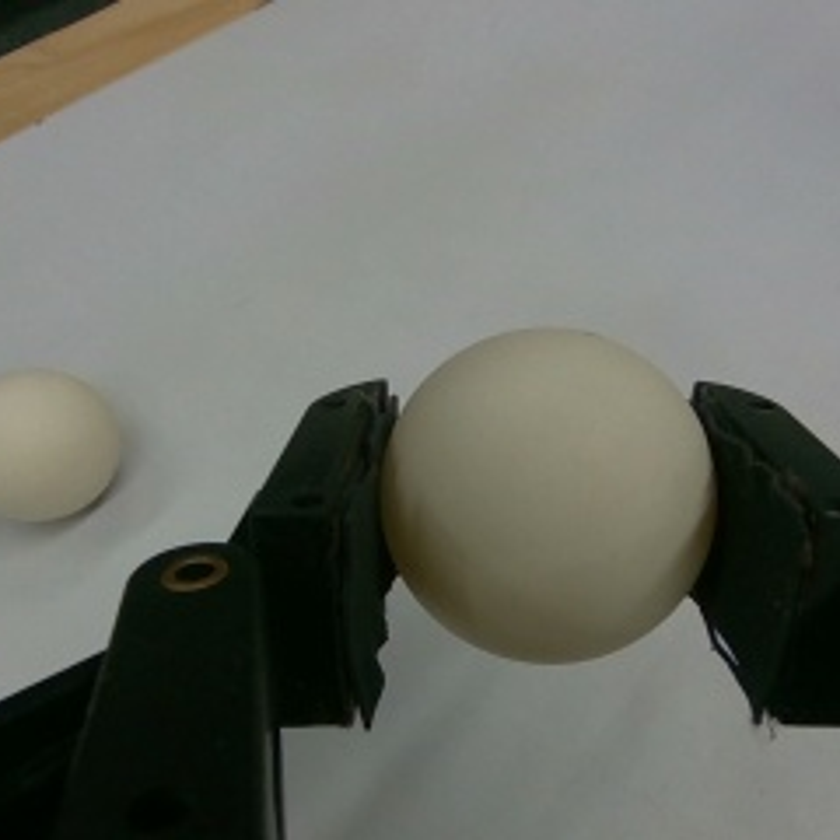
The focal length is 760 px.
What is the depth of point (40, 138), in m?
0.30
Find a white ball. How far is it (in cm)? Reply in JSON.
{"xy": [33, 435], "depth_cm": 18.5}
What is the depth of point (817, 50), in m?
0.33
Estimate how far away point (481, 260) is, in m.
0.26
